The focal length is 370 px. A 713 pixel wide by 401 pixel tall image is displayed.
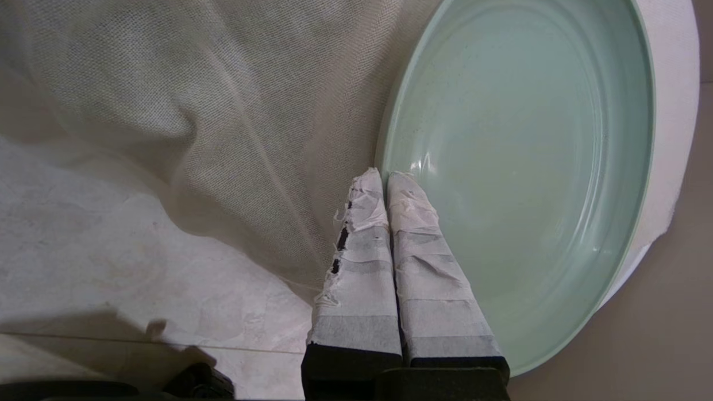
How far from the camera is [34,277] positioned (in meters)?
0.496

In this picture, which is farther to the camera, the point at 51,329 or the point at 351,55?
the point at 51,329

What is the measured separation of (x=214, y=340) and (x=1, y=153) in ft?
1.316

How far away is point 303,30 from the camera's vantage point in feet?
0.394

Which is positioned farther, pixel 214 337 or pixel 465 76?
pixel 214 337

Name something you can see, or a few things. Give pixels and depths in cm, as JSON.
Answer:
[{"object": "mint-green plate", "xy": [531, 139], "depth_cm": 17.9}]

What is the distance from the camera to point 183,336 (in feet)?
1.992

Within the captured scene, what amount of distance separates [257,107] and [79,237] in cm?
52.0

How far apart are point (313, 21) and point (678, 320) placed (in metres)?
0.275

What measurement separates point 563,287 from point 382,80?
0.156 metres

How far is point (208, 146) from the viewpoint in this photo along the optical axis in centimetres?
14.1

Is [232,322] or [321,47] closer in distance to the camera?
[321,47]

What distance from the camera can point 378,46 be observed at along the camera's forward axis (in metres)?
0.127

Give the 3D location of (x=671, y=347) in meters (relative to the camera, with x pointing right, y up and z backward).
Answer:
(0.191, -0.089, -0.222)

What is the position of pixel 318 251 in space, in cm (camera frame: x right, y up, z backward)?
(-1.7, -2.4, -17.1)

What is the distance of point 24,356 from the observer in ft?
1.660

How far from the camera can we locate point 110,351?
1.827 feet

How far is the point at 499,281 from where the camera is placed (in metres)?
0.191
